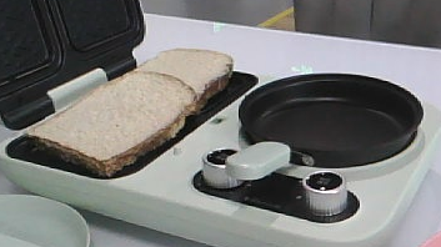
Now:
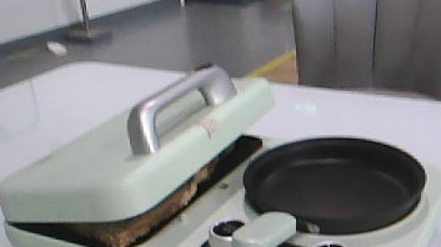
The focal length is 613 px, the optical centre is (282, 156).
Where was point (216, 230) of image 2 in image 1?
[210, 158]
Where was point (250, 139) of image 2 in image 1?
[245, 76]
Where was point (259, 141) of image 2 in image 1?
[254, 79]
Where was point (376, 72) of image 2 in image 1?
[375, 27]
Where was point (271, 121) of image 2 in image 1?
[267, 62]
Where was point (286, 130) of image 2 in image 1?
[283, 70]
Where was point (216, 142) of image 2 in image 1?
[210, 73]
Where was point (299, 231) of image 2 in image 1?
[293, 163]
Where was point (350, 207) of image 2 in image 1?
[345, 141]
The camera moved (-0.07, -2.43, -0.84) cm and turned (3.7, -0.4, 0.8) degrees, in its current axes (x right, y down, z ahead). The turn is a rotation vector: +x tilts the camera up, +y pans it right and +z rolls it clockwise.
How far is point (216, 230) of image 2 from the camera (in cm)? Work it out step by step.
Match in image 1: (210, 158)
Lens distortion: small
Corrected for the turn = (210, 158) rotated by (-3.7, 0.4, -0.8) degrees = (214, 199)
Parallax in y = 199 - 230 = -31 px
Pixels from centre = 199 - 156 = 43 px
Depth = (focal length · move down - pixels from centre · move ahead) / parallax = (613 · (-2.43) - 43 · (-0.84)) / (-31) = (-1489.59 - (-36.12)) / (-31) = -1453.47 / (-31) = 46.9 cm
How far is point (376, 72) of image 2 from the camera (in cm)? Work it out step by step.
Match in image 1: (375, 27)
Lens distortion: small
Corrected for the turn = (375, 27) rotated by (-3.7, 0.4, -0.8) degrees = (377, 66)
Parallax in y = 66 - 72 = -6 px, too small to triangulate
Depth ≈ 184.8 cm
